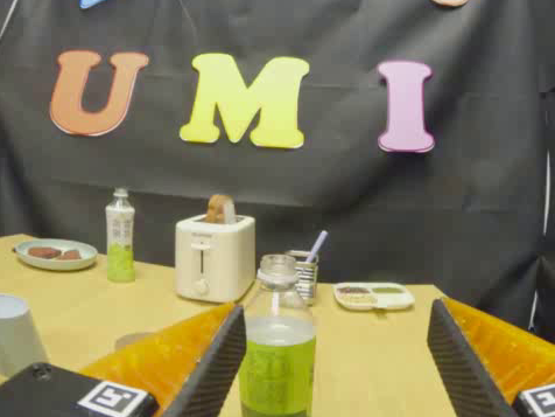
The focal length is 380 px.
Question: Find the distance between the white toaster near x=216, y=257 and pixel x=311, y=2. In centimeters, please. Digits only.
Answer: 85.8

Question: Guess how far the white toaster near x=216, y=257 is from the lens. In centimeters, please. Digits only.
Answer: 68.3

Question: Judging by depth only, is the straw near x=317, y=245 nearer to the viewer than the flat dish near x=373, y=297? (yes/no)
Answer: No.

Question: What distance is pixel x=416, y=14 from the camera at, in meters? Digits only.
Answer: 0.908

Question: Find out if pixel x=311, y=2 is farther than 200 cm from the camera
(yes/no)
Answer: No.

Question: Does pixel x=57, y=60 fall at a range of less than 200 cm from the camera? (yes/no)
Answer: Yes.

